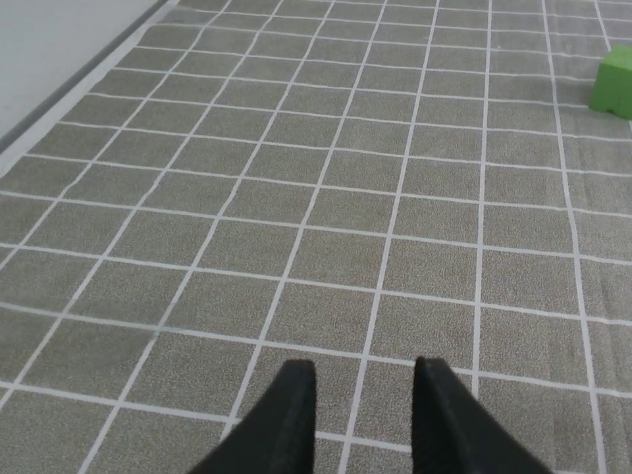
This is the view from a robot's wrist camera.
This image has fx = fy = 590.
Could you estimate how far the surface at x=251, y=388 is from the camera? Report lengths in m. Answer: The depth is 0.251 m.
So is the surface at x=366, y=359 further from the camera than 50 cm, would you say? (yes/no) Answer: No
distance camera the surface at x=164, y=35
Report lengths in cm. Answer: Somewhere near 50.4 cm.
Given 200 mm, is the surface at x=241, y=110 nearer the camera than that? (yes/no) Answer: No
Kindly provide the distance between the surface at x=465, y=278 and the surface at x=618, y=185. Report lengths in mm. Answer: Around 123 mm.
